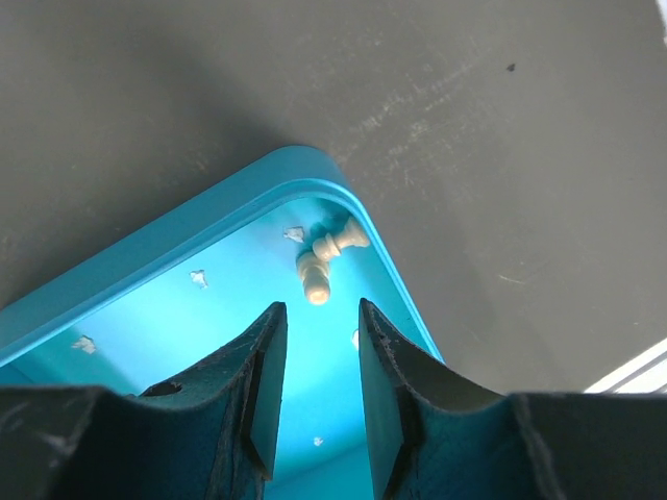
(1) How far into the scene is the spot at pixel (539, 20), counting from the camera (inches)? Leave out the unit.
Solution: 6.6
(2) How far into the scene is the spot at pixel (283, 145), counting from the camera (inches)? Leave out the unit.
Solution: 6.9
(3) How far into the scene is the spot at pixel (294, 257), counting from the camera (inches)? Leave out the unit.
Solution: 7.7
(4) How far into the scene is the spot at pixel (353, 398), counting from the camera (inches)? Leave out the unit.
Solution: 9.5
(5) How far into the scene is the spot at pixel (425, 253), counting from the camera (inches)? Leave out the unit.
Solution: 8.2
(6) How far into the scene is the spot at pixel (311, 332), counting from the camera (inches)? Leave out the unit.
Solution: 8.5
